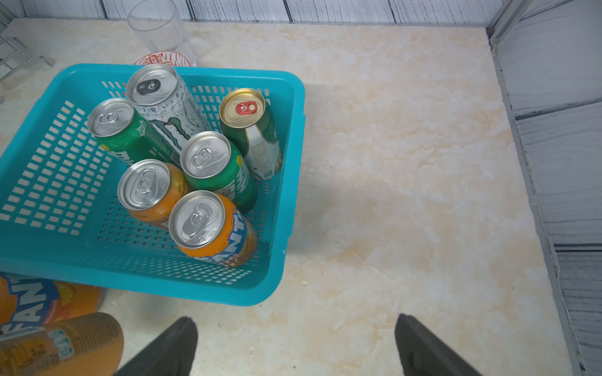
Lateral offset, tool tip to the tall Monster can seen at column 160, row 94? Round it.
Left 14 centimeters
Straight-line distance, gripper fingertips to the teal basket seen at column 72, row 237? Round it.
37 centimeters
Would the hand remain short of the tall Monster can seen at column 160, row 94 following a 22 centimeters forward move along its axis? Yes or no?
No
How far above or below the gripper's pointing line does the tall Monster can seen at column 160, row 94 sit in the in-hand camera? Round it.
Up 8 centimeters
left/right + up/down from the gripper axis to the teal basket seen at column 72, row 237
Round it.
Left 32 centimeters / down 9 centimeters
